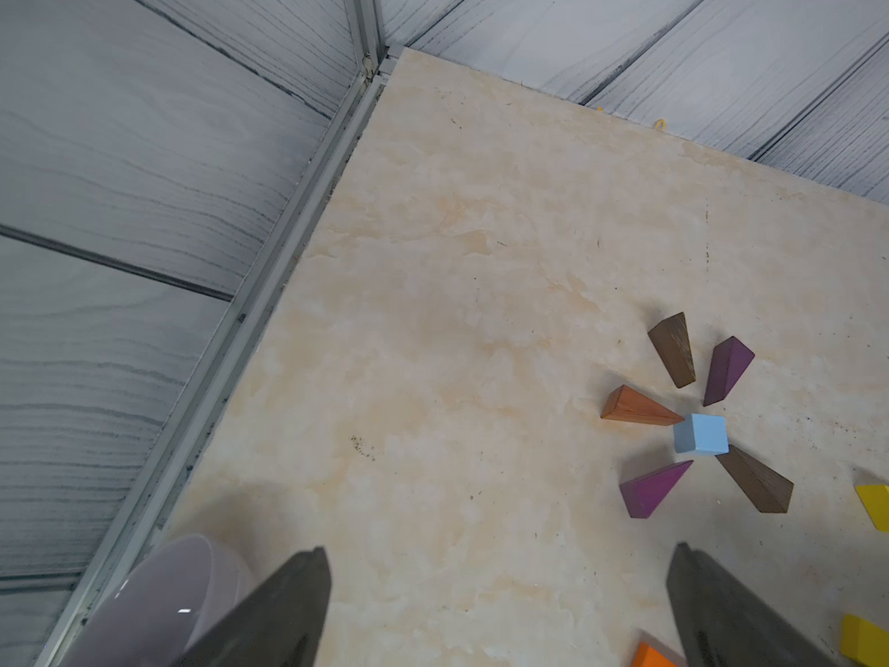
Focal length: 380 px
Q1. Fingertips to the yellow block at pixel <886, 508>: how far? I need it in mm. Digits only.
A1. 424

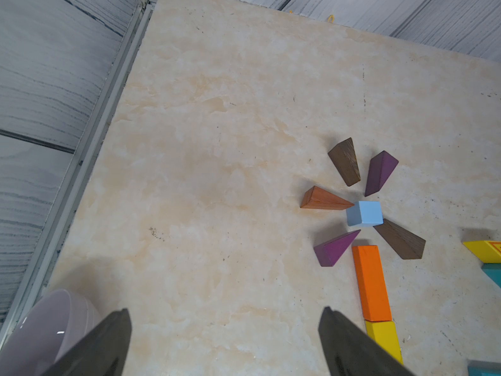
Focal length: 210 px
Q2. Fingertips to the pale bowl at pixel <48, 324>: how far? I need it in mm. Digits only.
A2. 259

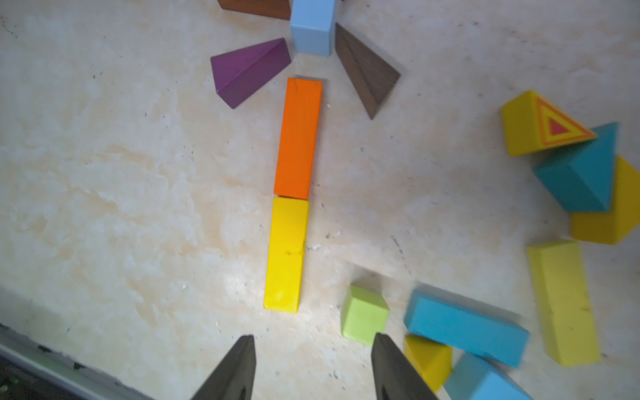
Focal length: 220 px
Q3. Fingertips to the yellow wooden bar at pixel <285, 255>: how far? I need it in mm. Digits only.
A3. 95

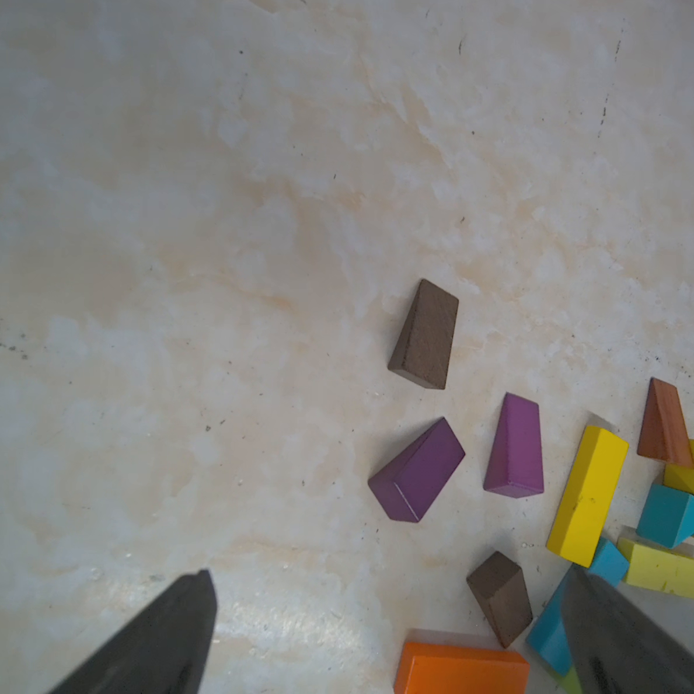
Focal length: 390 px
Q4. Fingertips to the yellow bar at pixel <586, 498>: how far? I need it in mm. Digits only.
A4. 235

